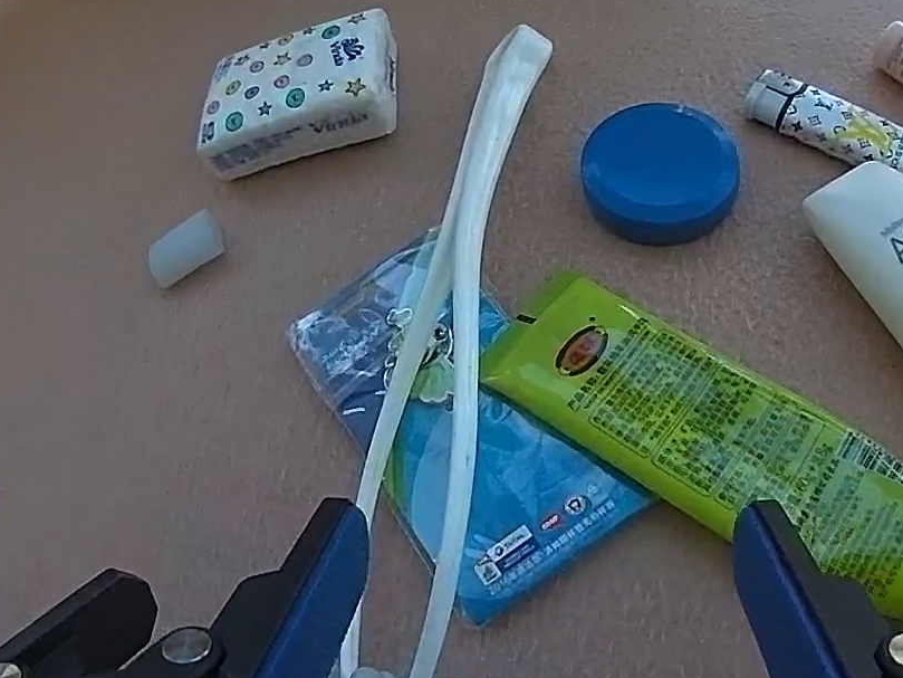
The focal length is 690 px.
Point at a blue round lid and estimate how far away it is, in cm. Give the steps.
Pixel: (662, 172)
Edges: (578, 174), (740, 174)
Size in pixels = 740 − 578 = 162 px
Physical size ≈ 5.0 cm
Distance = focal length × physical size / size in pixels = 690 × 5.0 / 162 = 21.3 cm
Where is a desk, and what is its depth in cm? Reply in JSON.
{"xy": [116, 432], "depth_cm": 21.0}
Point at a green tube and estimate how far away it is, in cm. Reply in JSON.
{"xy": [757, 440], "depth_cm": 16.7}
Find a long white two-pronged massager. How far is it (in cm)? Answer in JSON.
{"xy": [478, 217], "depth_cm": 20.5}
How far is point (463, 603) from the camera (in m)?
0.17
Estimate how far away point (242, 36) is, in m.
0.30
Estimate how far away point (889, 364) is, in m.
0.18
